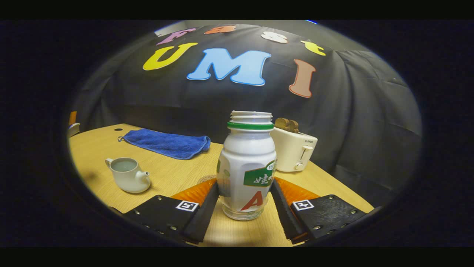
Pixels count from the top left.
- the bottle real width: 55 mm
